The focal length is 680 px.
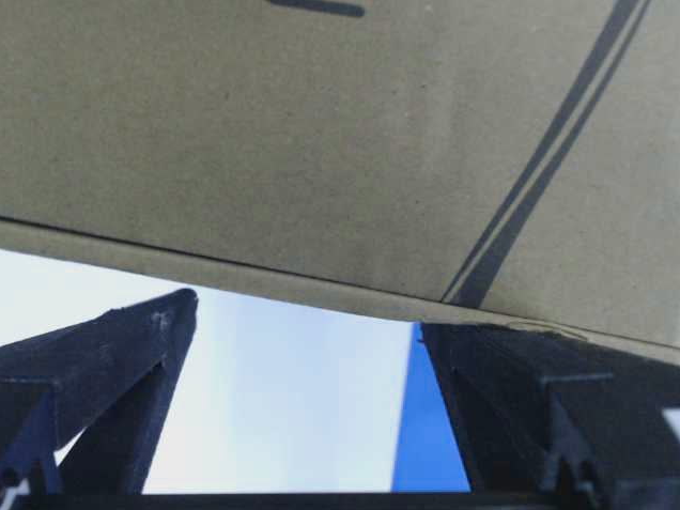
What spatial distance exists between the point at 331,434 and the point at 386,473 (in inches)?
1.30

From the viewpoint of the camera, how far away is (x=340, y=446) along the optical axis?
1.019ft

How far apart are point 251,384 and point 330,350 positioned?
0.129 ft

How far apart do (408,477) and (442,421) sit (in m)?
0.032

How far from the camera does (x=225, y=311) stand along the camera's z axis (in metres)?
0.295

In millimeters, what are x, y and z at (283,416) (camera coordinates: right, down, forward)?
(-25, 73, 308)

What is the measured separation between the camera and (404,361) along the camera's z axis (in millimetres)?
306

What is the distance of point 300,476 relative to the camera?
31.2cm

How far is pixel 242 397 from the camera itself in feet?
1.007

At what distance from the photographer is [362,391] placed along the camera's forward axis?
307 mm

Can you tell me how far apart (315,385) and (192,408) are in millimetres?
57

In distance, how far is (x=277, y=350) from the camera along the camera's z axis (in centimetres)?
30.0

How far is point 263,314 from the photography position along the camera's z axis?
11.63 inches

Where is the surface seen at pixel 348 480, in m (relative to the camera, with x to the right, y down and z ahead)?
(0.004, 0.104, 0.314)

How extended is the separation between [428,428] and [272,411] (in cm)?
7.1

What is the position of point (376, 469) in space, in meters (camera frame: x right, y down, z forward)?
(0.017, 0.100, 0.316)

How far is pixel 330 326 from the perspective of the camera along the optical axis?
29.7 centimetres

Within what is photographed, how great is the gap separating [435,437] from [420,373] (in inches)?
1.20
